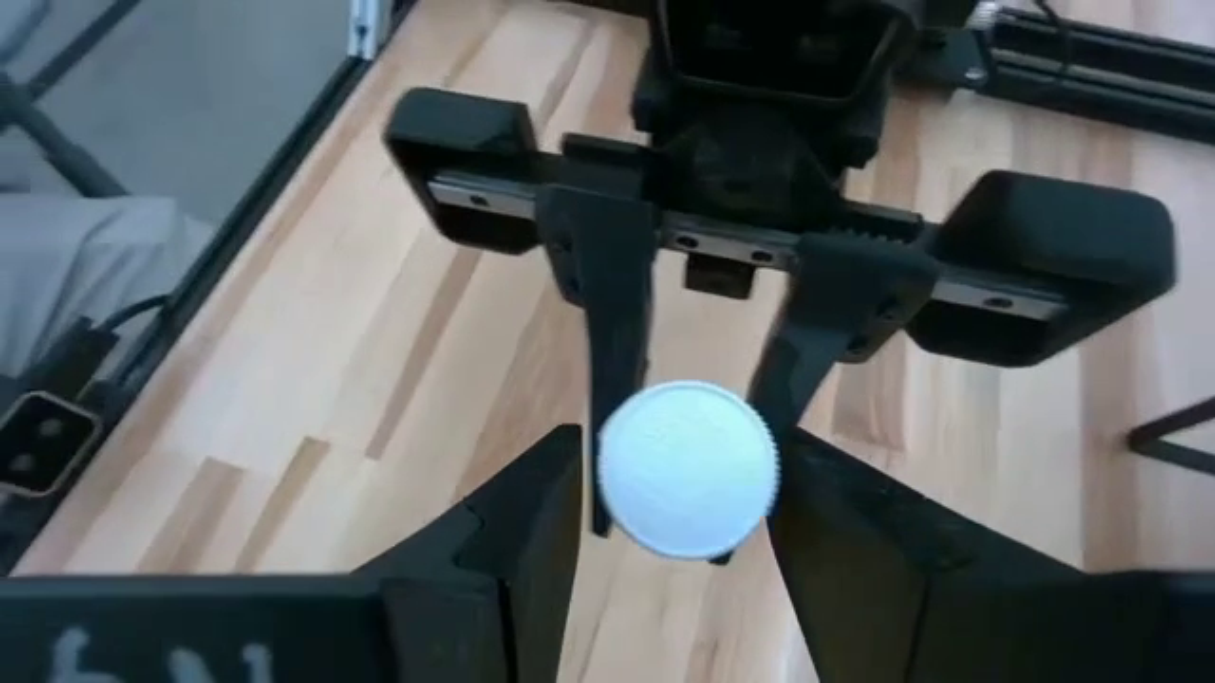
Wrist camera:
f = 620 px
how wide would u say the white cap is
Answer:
27 mm
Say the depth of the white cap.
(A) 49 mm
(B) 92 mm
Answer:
B
